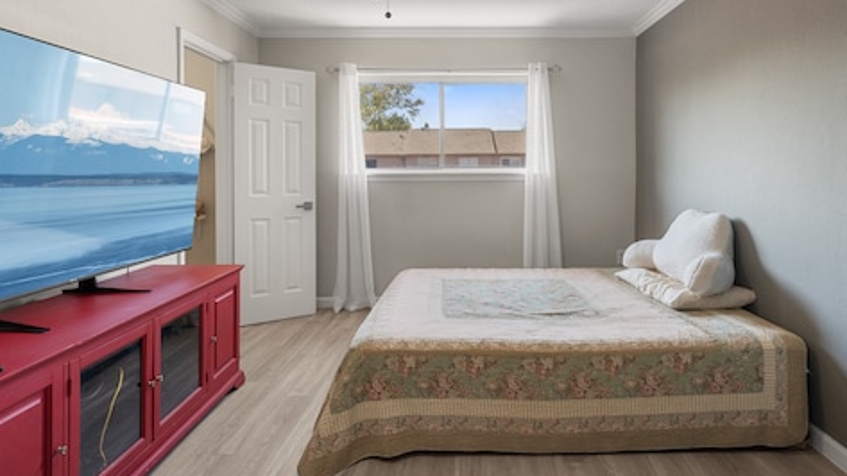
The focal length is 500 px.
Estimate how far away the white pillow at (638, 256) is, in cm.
341.4
